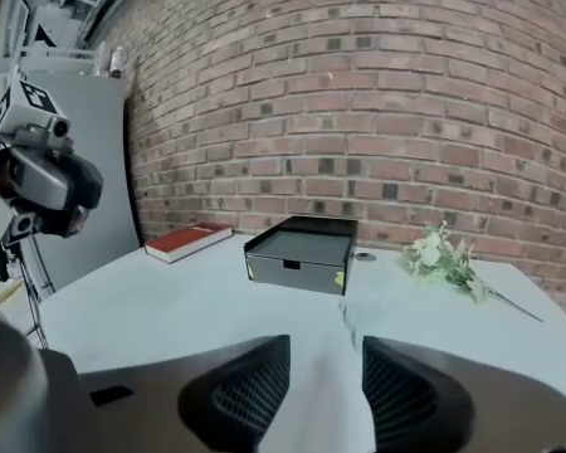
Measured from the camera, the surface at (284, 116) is 52.5 centimetres away.
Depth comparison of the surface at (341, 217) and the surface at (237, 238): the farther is the surface at (237, 238).
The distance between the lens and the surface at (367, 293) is 30.7 centimetres.
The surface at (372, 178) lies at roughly 46.0 centimetres from the camera.
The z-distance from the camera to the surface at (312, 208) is 55.9 centimetres.
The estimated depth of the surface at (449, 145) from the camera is 34.6 centimetres.
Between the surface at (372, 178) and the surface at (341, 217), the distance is 14.0 centimetres.
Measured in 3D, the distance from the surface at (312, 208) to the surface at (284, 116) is 28.0 centimetres.
